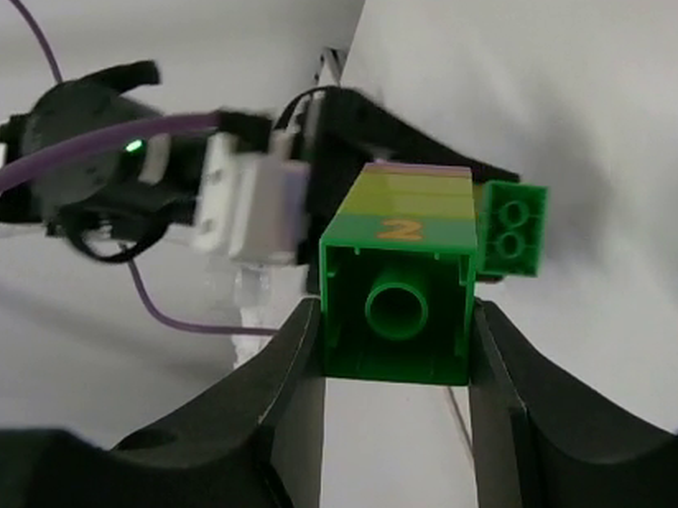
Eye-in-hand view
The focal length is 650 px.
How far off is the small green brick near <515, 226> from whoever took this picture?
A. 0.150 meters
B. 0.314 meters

B

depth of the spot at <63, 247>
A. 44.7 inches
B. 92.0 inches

A

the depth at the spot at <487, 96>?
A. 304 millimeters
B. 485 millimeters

B

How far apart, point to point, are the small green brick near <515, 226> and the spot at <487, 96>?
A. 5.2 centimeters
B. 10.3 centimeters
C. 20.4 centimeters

C

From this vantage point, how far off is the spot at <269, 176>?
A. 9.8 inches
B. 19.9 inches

A

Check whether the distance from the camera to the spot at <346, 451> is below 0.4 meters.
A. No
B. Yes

A

